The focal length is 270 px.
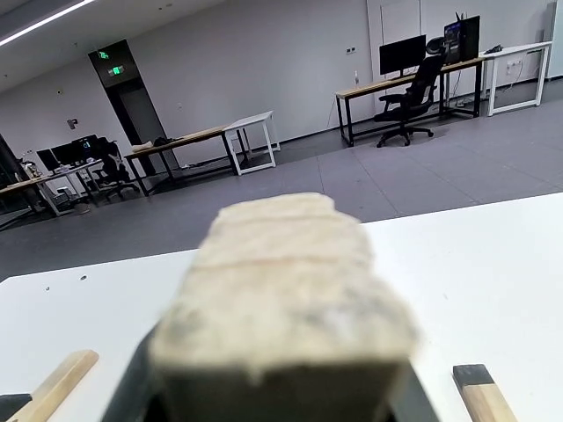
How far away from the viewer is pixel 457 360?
0.219m

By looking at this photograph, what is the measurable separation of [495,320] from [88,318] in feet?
1.682

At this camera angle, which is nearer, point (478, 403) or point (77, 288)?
point (478, 403)

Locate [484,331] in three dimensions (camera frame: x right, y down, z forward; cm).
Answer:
(18.0, 8.8, 23.3)

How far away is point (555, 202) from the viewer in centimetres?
34.4

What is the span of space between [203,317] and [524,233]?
39.4cm

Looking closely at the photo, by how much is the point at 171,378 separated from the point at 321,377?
0.097 feet

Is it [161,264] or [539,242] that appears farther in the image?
[161,264]

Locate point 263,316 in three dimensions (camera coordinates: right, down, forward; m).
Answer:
(-0.004, 0.022, 0.067)

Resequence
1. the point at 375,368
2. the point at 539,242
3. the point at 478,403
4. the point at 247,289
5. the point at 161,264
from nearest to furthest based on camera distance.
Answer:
the point at 375,368 < the point at 247,289 < the point at 478,403 < the point at 539,242 < the point at 161,264

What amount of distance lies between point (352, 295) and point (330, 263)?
1.2 cm

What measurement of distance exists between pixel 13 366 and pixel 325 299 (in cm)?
50.0

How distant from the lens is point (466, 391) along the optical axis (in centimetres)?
19.3

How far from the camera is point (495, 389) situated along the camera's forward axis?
7.42 inches

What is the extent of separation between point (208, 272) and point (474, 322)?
0.266m

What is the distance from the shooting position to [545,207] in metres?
0.339

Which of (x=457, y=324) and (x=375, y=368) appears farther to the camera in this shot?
(x=457, y=324)

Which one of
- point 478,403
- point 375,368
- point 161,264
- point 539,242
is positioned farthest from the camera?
point 161,264

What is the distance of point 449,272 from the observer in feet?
0.966

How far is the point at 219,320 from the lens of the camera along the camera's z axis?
0.218 feet

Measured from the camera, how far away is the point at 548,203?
34.6cm

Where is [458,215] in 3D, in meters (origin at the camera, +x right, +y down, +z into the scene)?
(0.249, -0.021, 0.370)

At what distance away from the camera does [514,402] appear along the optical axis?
187 mm
